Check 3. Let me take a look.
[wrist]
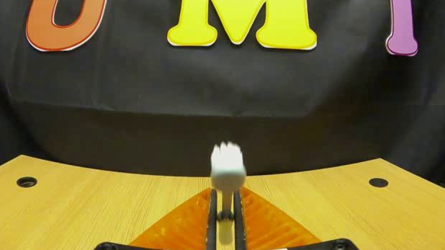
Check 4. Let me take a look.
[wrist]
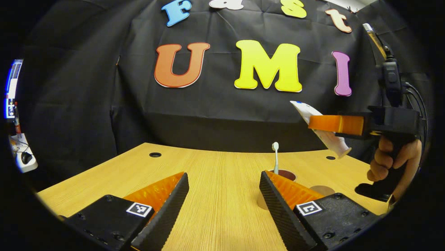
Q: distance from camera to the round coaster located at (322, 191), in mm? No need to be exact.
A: 265
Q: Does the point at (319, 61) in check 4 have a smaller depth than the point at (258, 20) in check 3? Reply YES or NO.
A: NO
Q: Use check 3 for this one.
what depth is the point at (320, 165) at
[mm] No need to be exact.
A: 557
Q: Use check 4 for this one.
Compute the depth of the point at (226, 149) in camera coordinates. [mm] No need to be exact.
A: 656
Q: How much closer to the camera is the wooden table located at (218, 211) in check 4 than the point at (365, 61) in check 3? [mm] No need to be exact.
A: 232
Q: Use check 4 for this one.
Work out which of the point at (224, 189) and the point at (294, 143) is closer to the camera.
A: point at (224, 189)
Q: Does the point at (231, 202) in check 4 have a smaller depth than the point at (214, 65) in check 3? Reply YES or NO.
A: YES
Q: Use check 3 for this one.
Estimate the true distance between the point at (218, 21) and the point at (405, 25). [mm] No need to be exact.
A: 522
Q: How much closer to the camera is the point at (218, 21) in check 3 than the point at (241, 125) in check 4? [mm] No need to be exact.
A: 207
